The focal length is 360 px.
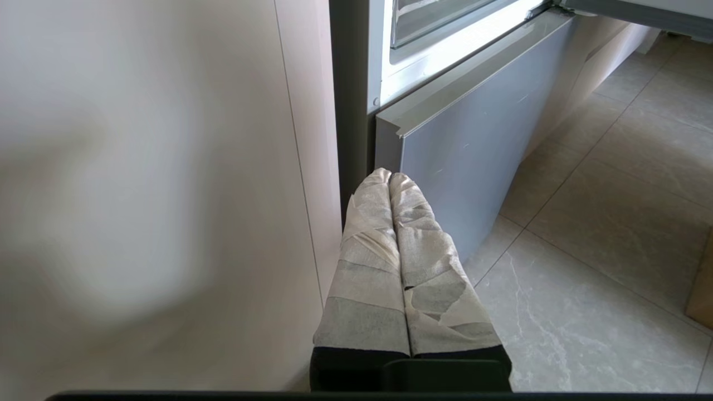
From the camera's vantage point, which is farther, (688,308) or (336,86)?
(688,308)

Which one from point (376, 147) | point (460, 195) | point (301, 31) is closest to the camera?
point (301, 31)

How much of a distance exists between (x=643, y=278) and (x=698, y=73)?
144.3cm

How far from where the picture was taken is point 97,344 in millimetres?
320

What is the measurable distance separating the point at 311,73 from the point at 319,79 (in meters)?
0.014

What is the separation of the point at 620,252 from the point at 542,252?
26.2cm

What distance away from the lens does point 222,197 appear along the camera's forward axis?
0.354m

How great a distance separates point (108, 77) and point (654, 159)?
1.863 m

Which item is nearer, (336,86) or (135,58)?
(135,58)

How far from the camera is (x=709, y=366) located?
3.158 ft

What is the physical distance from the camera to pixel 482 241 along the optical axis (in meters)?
1.223

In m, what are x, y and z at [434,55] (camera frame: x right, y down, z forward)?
(0.109, -0.207, 0.495)

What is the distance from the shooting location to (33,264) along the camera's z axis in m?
0.248

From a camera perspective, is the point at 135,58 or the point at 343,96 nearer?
the point at 135,58

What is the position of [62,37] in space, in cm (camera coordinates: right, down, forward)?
(-16.6, -9.5, 20.3)

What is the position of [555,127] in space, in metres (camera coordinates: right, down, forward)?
(0.835, -0.323, 1.492)

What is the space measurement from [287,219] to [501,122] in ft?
1.533

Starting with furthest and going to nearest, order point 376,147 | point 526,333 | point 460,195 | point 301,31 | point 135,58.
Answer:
point 526,333 → point 460,195 → point 376,147 → point 301,31 → point 135,58

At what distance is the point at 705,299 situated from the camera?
101.3 cm

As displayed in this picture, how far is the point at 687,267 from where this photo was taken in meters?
1.149

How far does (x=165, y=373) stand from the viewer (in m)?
0.414

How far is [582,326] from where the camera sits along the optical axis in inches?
40.88

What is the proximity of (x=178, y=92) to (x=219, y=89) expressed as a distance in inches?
1.35
